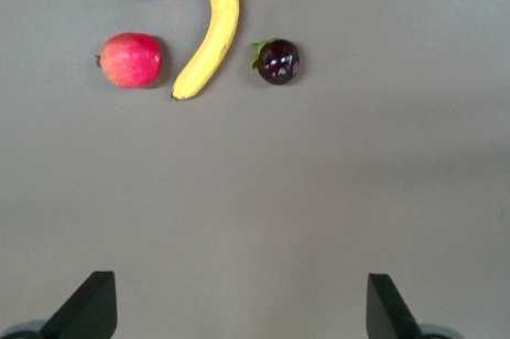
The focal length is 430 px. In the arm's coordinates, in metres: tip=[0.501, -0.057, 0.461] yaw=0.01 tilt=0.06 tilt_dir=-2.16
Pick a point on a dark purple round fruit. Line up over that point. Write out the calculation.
Dark purple round fruit: pixel (279, 62)
Where the gripper would land: (272, 132)
Gap right in the picture ≈ 0.012 m
Gap up in the picture ≈ 0.099 m
Picture right, in the arm's axes = (cos(yaw), sin(yaw)) = (cos(0.01), sin(0.01)) = (1.000, 0.010)
Picture up, in the arm's axes = (-sin(yaw), cos(yaw)) = (-0.010, 1.000)
Move = gap right × picture right + gap up × picture up = 0.012 × (1.000, 0.010) + 0.099 × (-0.010, 1.000) = (0.011, 0.099) m
Target = tip + move = (0.501, -0.057) + (0.011, 0.099) = (0.512, 0.042) m
Length of the move = √(0.011² + 0.099²) = 0.100 m
Lined up already (within 0.02 m)? 0.100 ≥ 0.02, so no
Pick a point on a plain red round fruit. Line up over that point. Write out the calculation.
Plain red round fruit: pixel (132, 59)
Where the gripper would land: (272, 132)
Gap right in the picture ≈ -0.176 m
Gap up in the picture ≈ 0.107 m
Picture right, in the arm's axes = (cos(yaw), sin(yaw)) = (cos(0.01), sin(0.01)) = (1.000, 0.010)
Picture up, in the arm's axes = (-sin(yaw), cos(yaw)) = (-0.010, 1.000)
Move = gap right × picture right + gap up × picture up = -0.176 × (1.000, 0.010) + 0.107 × (-0.010, 1.000) = (-0.177, 0.105) m
Target = tip + move = (0.501, -0.057) + (-0.177, 0.105) = (0.324, 0.048) m
Length of the move = √((-0.177)² + 0.105²) = 0.206 m
Lined up already (within 0.02 m)? 0.206 ≥ 0.02, so no
